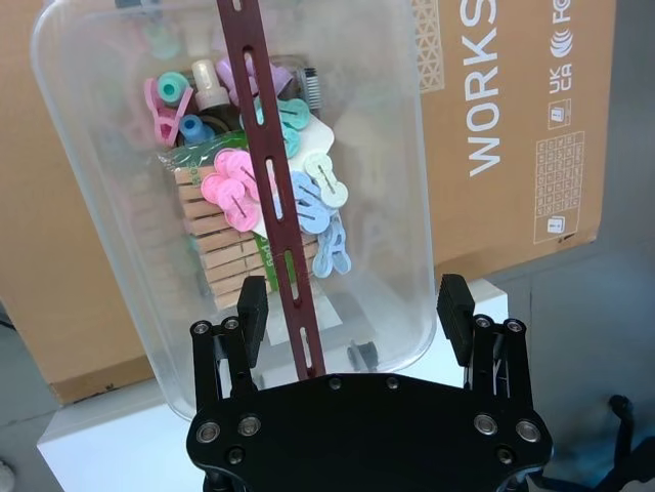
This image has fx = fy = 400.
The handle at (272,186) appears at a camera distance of 8.9 in.
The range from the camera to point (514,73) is 16.2 in.
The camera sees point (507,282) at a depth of 47.0 in.
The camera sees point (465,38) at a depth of 15.3 in.
